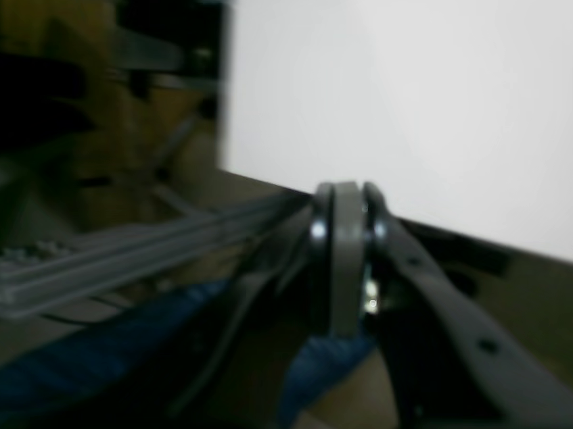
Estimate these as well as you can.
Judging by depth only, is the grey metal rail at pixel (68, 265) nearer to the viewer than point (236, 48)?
No.
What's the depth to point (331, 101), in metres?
0.216 metres.
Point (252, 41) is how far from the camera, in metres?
0.248 metres.
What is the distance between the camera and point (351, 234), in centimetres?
9.1 centimetres.
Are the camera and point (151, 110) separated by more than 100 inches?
No.
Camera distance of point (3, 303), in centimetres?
40.1 centimetres.
